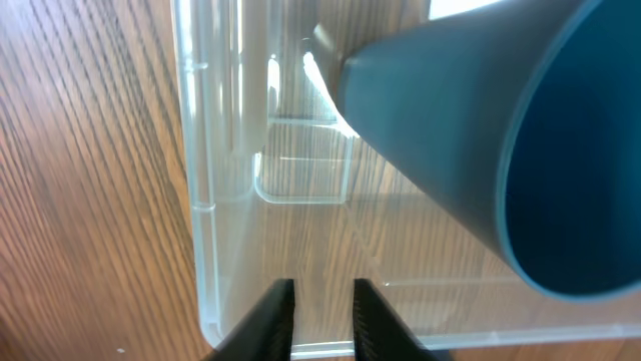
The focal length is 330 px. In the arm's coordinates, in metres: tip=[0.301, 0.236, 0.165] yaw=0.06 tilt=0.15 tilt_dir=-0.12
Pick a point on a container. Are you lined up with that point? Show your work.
Container: at (310, 214)
Spot straight below the gripper: (285, 126)
Gap right in the picture ≈ 0.019 m
Gap up in the picture ≈ -0.079 m
Picture right, in the arm's axes = (cos(yaw), sin(yaw)) = (cos(0.06), sin(0.06)) = (0.998, 0.060)
Picture up, in the arm's axes = (-sin(yaw), cos(yaw)) = (-0.060, 0.998)
Move = gap right * picture right + gap up * picture up = 0.019 * (0.998, 0.060) + (-0.079) * (-0.060, 0.998) = (0.024, -0.078) m
Goal = tip + move = (0.301, 0.236) + (0.024, -0.078) = (0.325, 0.158) m
Length of the move = sqrt(0.024^2 + (-0.078)^2) = 0.082 m
Lined up (within 0.02 m)? 0.082 >= 0.02, so no
